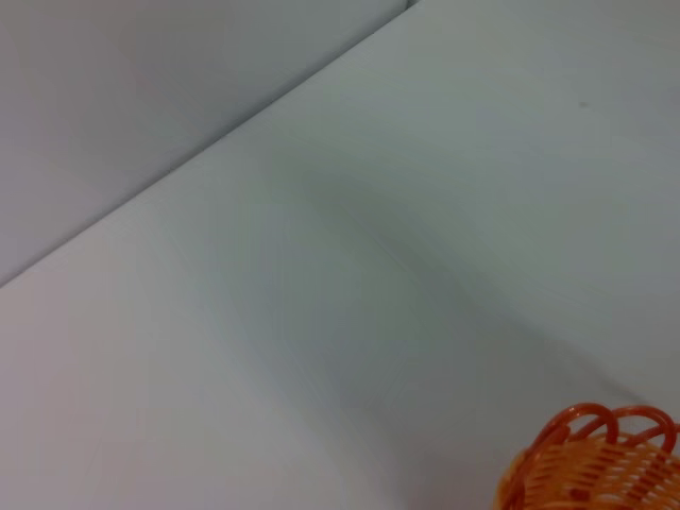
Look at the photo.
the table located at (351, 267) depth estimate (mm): 353
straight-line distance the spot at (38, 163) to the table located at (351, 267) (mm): 163
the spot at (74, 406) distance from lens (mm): 306
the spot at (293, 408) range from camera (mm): 311
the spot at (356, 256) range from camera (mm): 357
